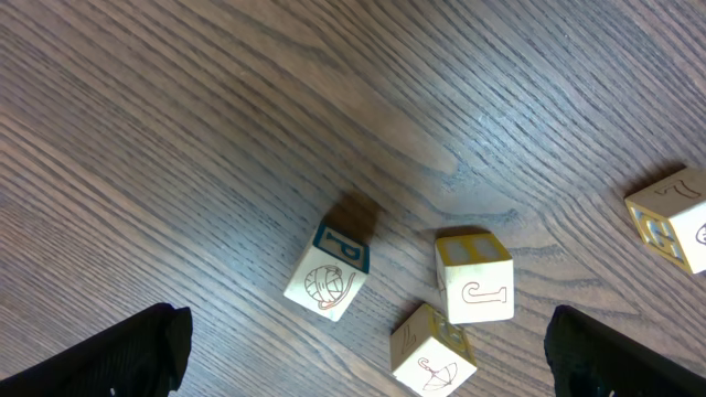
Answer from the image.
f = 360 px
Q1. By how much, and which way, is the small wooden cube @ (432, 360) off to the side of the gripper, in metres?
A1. Should be 0.039 meters to the right.

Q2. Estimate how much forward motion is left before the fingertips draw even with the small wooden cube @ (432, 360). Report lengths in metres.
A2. About 0.051 meters.

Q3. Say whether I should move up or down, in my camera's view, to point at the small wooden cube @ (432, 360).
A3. It's down.

